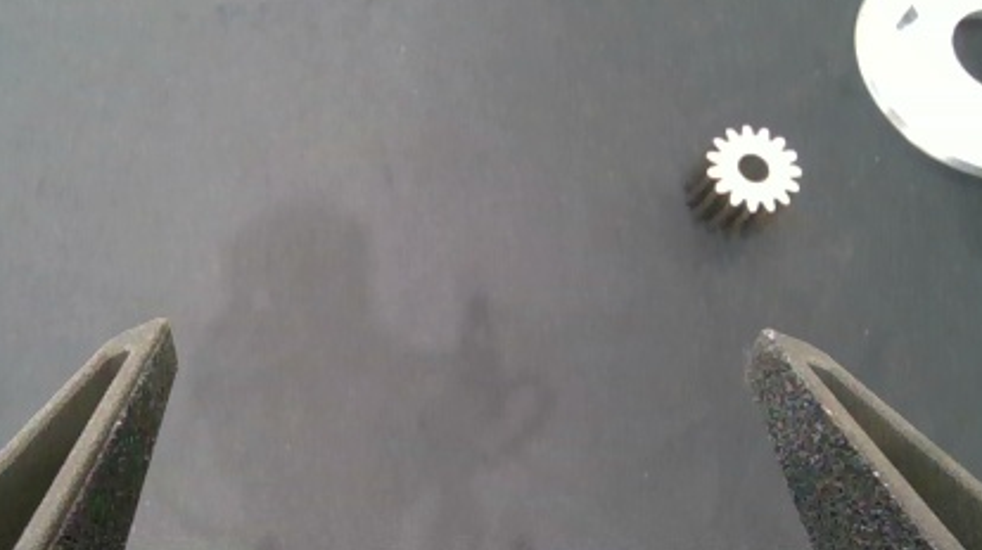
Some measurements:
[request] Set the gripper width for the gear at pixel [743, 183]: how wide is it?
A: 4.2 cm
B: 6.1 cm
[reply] A: 4.2 cm
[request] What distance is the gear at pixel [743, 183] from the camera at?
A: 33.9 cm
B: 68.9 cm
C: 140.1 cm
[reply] A: 33.9 cm
